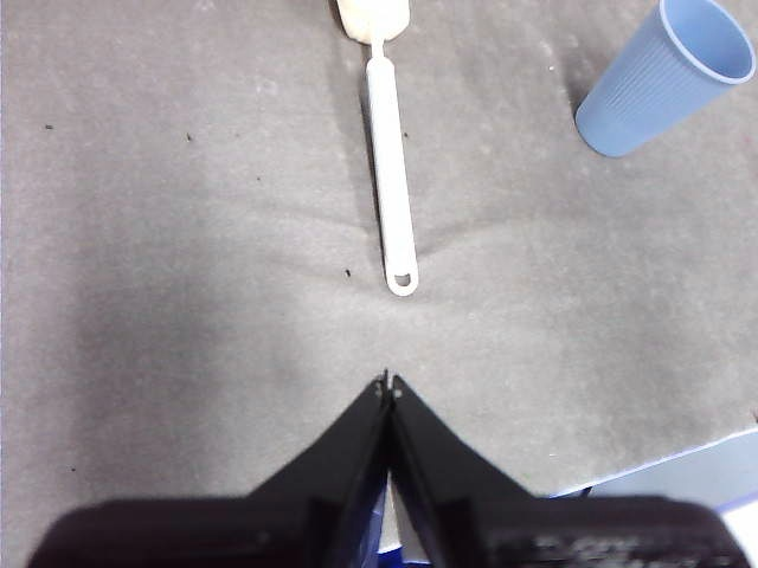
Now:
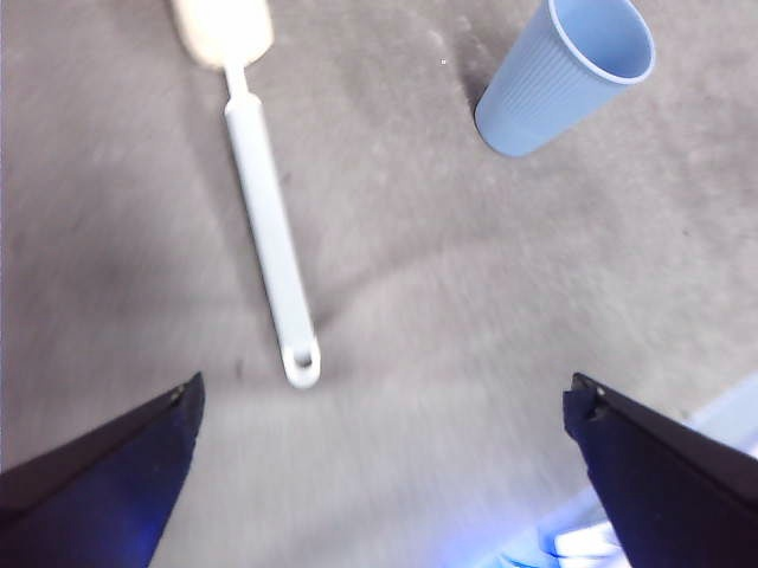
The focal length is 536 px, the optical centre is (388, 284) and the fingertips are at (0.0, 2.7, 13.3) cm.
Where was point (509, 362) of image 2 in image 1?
[587, 327]
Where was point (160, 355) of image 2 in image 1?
[288, 246]
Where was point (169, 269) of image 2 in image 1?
[303, 184]
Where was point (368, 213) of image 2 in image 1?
[472, 177]
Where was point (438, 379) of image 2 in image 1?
[518, 324]
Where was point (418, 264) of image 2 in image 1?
[511, 226]
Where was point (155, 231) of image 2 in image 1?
[296, 153]
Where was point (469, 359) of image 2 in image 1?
[549, 315]
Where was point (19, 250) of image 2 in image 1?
[190, 144]
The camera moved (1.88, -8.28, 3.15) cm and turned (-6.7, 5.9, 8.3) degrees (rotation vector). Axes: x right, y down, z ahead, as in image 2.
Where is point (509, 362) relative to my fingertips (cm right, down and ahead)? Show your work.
In image 1: (587, 327)
Lens distortion: small
Without the rotation = (587, 327) rotated by (6.7, -5.9, -8.3) degrees = (526, 240)
Parallax in y = 240 − 362 = -122 px
Pixels from centre = 240 − 284 = -44 px
Depth = (focal length × move down − pixels from centre × move ahead) ÷ parallax = (536 × (-8.28) − (-44) × 3.15) ÷ (-122) = (-4438.08 − (-138.6)) ÷ (-122) = -4299.48 ÷ (-122) = 35.2 cm
Right of the camera = (x − centre x) × depth ÷ focal length = (509 − 388) × 35.2 ÷ 536 = 7.9 cm
Down from the camera = (y − centre y) × depth ÷ focal length = (362 − 284) × 35.2 ÷ 536 = 5.1 cm
From the fingertips = (right, down, depth) − fingertips = (7.9, 5.1, 35.2) − (0.0, 2.7, 13.3) = (7.9, 2.4, 21.9) cm
Between the fingers? no
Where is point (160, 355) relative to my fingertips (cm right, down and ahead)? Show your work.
In image 1: (288, 246)
Lens distortion: small
Without the rotation = (288, 246) rotated by (6.7, -5.9, -8.3) degrees = (219, 200)
Parallax in y = 200 − 355 = -155 px
Pixels from centre = 200 − 284 = -84 px
Depth = (focal length × move down − pixels from centre × move ahead) ÷ parallax = (536 × (-8.28) − (-84) × 3.15) ÷ (-155) = (-4438.08 − (-264.6)) ÷ (-155) = -4173.48 ÷ (-155) = 26.9 cm
Right of the camera = (x − centre x) × depth ÷ focal length = (160 − 388) × 26.9 ÷ 536 = -11.4 cm
Down from the camera = (y − centre y) × depth ÷ focal length = (355 − 284) × 26.9 ÷ 536 = 3.6 cm
From the fingertips = (right, down, depth) − fingertips = (-11.4, 3.6, 26.9) − (0.0, 2.7, 13.3) = (-11.4, 0.9, 13.6) cm
Between the fingers? no
